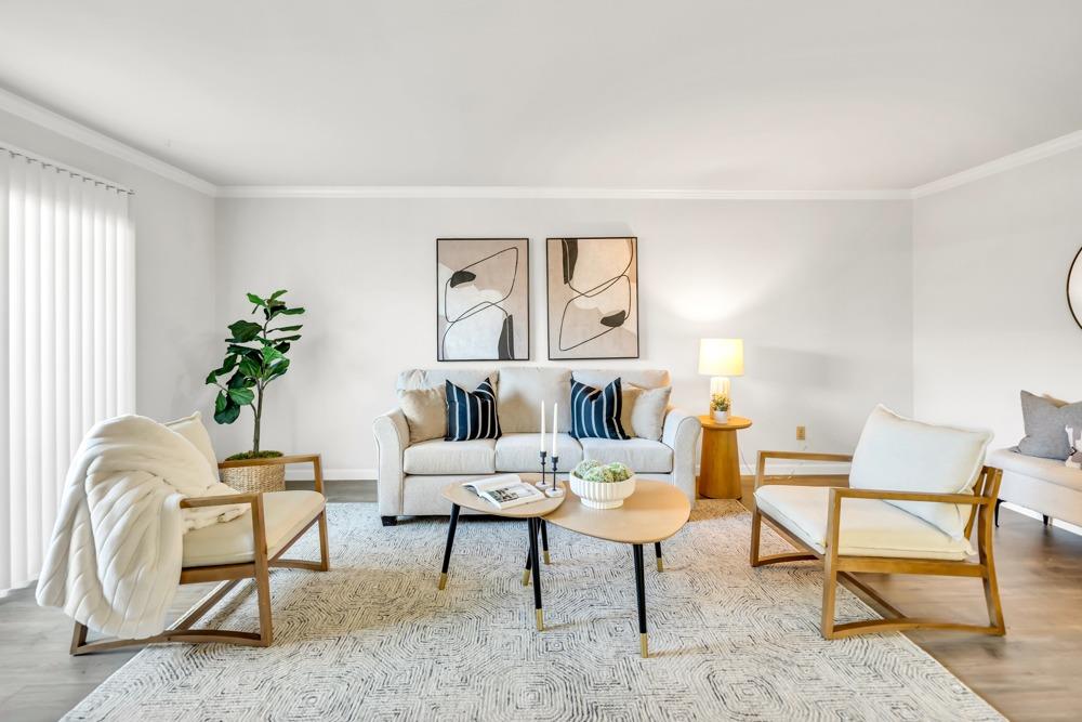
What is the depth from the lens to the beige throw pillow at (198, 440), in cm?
247.3
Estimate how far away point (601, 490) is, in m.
2.293
